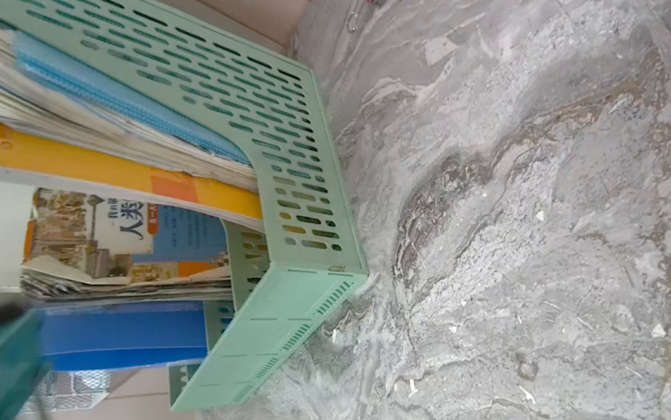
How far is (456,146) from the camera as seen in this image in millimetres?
306

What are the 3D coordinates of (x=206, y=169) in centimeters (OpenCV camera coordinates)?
(-9.6, -2.6, 36.5)

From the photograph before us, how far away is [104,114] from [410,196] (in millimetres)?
215

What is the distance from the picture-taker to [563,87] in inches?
9.33

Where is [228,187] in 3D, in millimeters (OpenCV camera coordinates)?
(-82, -14, 374)

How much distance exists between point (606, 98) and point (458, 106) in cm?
11.2

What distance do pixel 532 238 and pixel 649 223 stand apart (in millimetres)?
66

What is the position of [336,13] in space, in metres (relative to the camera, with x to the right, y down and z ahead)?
(0.008, -0.193, 0.495)

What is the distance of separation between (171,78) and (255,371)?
11.51 inches

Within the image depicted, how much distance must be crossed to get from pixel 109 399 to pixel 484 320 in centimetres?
77.4

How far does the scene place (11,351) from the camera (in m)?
0.18

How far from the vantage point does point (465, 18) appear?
0.32m

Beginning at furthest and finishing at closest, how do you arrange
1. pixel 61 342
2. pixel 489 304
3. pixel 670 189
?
pixel 61 342, pixel 489 304, pixel 670 189

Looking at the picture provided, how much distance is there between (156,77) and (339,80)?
0.17m

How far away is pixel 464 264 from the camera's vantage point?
11.06 inches

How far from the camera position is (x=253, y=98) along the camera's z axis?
1.440ft

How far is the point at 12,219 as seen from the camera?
1.393 ft

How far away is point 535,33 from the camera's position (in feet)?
0.85

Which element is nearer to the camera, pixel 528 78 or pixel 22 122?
pixel 528 78

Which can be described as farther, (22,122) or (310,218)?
(310,218)

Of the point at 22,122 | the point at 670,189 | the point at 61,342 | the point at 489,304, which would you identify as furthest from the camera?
the point at 61,342

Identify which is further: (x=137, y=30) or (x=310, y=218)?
(x=137, y=30)

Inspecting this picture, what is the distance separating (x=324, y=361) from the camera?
0.42 metres
